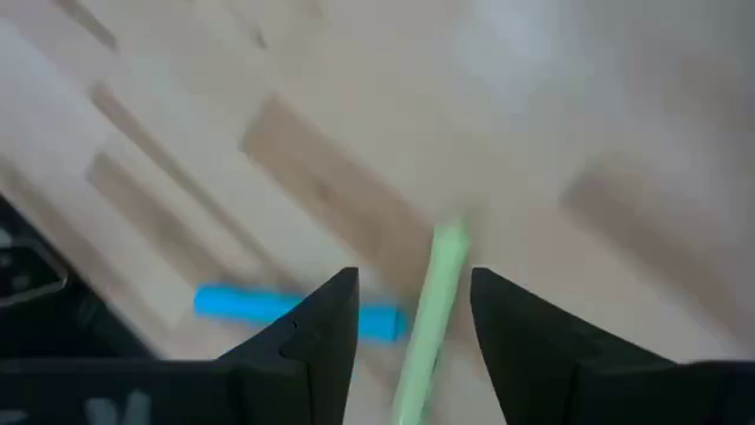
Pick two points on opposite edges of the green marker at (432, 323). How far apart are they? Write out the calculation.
Physical size ≈ 1.5 cm
Edge pixels: (415, 319), (445, 326)
Apparent size = sqrt((445 - 415)^2 + (326 - 319)^2) = 31 px
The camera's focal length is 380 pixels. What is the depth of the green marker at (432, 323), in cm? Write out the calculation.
Distance = focal length * physical size / apparent size = 380 * 1.5 / 31 = 18.4 cm
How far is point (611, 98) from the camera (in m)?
0.18
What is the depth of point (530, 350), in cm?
7.2
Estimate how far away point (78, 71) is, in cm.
25.4
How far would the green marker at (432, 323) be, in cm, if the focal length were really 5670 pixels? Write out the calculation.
Distance = focal length * physical size / apparent size = 5670 * 1.5 / 31 = 274.4 cm
